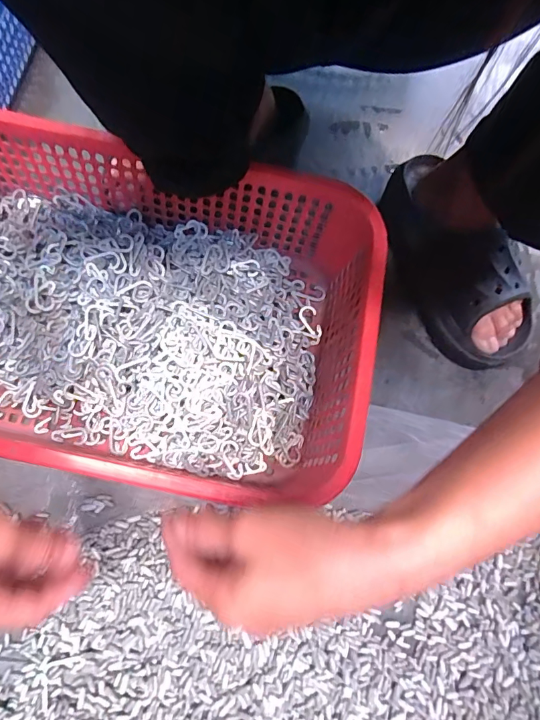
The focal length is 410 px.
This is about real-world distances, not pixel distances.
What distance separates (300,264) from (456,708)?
0.45 m

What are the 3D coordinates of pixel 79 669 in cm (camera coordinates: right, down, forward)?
(-16.8, 27.3, 31.9)

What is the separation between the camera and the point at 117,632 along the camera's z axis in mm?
324

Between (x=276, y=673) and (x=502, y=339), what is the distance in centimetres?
38.9

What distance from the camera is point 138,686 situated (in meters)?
0.32

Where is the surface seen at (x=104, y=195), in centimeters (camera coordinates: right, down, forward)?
(-17.9, -17.2, 44.5)

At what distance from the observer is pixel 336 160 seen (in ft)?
1.83

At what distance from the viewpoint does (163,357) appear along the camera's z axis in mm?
391

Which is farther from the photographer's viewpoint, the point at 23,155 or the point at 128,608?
the point at 23,155

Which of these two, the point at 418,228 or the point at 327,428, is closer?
the point at 327,428

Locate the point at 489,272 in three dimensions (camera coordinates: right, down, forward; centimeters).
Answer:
(20.8, -8.1, 44.5)

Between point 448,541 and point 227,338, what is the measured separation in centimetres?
27.9

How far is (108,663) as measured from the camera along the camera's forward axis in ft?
1.07

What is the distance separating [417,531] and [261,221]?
360 millimetres

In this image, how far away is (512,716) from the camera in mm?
354

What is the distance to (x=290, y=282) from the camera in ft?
1.56

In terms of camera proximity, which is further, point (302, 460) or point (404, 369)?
point (404, 369)

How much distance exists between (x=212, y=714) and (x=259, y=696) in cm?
4.6

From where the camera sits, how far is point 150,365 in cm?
38.7

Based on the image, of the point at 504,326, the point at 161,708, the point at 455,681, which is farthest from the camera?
the point at 504,326

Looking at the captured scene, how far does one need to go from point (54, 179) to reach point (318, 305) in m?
0.31

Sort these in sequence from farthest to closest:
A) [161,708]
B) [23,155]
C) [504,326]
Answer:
[504,326]
[23,155]
[161,708]

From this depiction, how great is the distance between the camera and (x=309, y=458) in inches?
15.64
